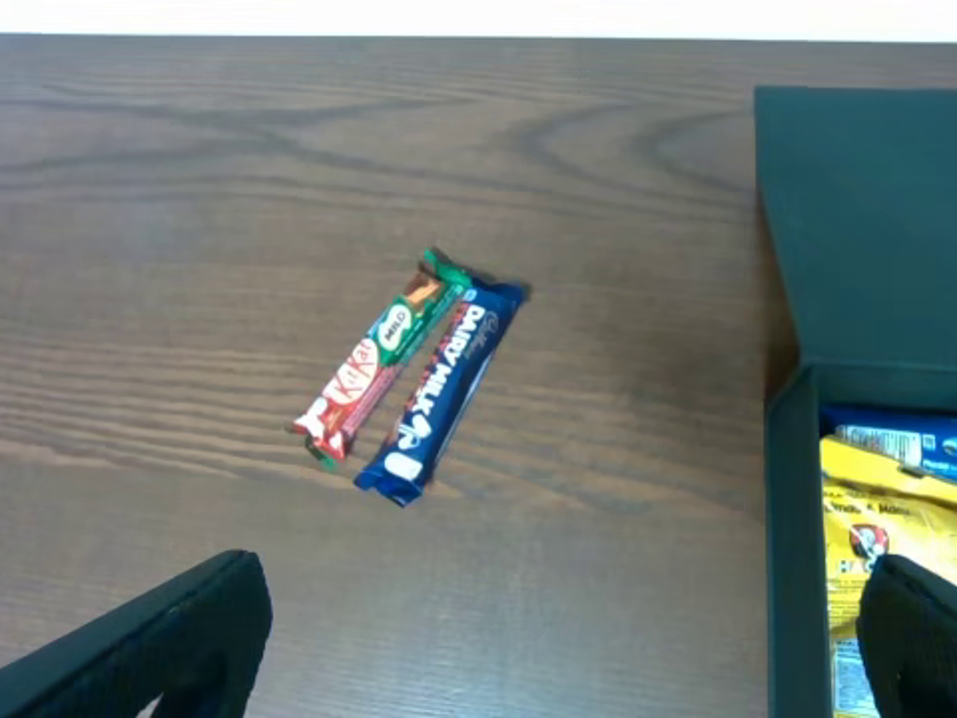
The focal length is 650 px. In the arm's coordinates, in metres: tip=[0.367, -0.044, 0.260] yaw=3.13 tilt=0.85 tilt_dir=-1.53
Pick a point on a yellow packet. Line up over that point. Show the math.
Yellow packet: at (908, 515)
Going straight down, the gripper lands at: (581, 617)
Gap right in the image ≈ 0.157 m
Gap up in the image ≈ 0.046 m
Image right, in the arm's axes = (cos(yaw), sin(yaw)) = (cos(3.13), sin(3.13)) = (-1.000, 0.012)
Image up, in the arm's axes = (-sin(yaw), cos(yaw)) = (-0.012, -1.000)
Move = gap right × image right + gap up × image up = 0.157 × (-1.000, 0.012) + 0.046 × (-0.012, -1.000) = (-0.158, -0.044) m
New position = tip + move = (0.367, -0.044) + (-0.158, -0.044) = (0.209, -0.088) m
Distance to move = √((-0.158)² + (-0.044)²) = 0.164 m
Lined up already (within 0.02 m)? 0.164 ≥ 0.02, so no
